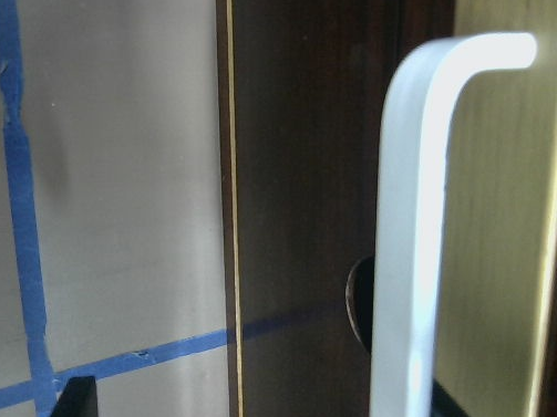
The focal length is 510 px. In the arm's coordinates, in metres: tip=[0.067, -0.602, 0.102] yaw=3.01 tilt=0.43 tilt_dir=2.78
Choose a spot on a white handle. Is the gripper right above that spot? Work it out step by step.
White handle: at (430, 79)
Where the gripper would land: (143, 278)
Error right in the image ≈ 0.018 m
Error up in the image ≈ 0.092 m
Image right, in the arm's axes = (cos(yaw), sin(yaw)) = (cos(3.01), sin(3.01)) = (-0.991, 0.131)
Image up, in the arm's axes = (-sin(yaw), cos(yaw)) = (-0.131, -0.991)
Move = error right × image right + error up × image up = 0.018 × (-0.991, 0.131) + 0.092 × (-0.131, -0.991) = (-0.030, -0.089) m
New position = tip + move = (0.067, -0.602) + (-0.030, -0.089) = (0.037, -0.691) m
Distance to move = √((-0.030)² + (-0.089)²) = 0.094 m
Lined up (within 0.02 m)? 0.094 ≥ 0.02, so no
